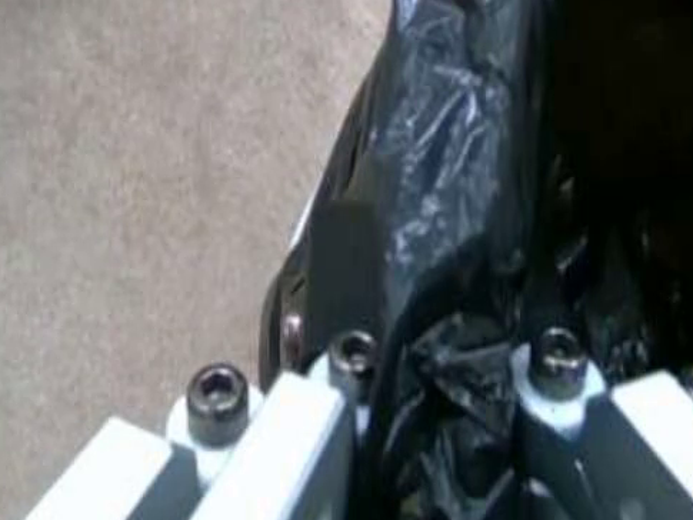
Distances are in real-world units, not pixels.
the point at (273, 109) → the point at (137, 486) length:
50.1 cm
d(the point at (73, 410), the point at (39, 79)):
20.5 cm
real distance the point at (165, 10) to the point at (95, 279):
18.7 cm
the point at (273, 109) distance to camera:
56.6 cm
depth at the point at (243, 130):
55.7 cm
